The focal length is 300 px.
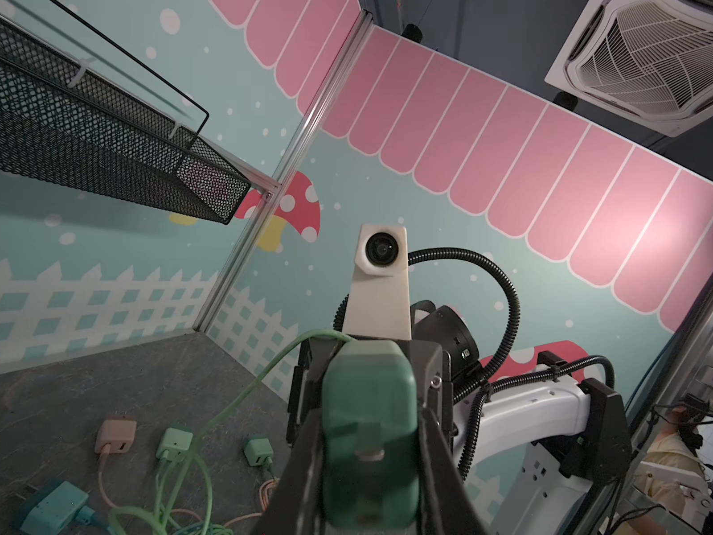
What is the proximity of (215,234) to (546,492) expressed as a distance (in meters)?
0.794

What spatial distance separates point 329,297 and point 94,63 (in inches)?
23.34

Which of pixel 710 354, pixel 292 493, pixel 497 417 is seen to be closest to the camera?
pixel 292 493

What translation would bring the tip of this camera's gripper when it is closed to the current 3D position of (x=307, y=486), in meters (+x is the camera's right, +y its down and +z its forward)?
(-0.015, -0.001, -0.025)

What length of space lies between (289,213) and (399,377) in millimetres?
818

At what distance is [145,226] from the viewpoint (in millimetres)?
605

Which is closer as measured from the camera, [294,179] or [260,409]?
[260,409]

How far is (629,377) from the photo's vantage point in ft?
2.068

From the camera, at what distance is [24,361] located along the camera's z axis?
0.532 meters

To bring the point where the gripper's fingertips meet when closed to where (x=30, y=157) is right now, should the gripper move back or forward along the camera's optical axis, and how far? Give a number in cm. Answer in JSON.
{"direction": "forward", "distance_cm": 18.6}

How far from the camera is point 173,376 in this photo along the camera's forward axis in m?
0.650

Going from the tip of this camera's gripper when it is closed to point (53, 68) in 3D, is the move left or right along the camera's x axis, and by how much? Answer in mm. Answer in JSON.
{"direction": "left", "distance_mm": 355}

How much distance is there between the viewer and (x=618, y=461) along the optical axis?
348 mm

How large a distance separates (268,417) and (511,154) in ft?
2.673

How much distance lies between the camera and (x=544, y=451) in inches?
14.95

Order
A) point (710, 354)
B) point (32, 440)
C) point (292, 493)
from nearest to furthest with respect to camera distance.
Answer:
point (292, 493) → point (32, 440) → point (710, 354)

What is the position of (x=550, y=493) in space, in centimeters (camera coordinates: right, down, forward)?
(23.7, 25.8, 36.2)

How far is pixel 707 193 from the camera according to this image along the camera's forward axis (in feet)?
1.972

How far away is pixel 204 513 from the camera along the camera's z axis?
0.453 m

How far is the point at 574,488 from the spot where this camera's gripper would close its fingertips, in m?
0.416

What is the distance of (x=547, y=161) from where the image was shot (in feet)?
2.250

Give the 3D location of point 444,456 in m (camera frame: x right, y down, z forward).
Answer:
(0.021, 0.042, 0.073)

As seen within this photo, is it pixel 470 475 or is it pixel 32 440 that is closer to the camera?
pixel 32 440

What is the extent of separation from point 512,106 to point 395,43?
0.353m

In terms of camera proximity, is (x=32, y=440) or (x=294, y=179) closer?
(x=32, y=440)

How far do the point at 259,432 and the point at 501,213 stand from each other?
71.3 centimetres

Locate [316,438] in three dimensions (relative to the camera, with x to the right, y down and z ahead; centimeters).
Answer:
(-1.1, 4.3, 8.3)
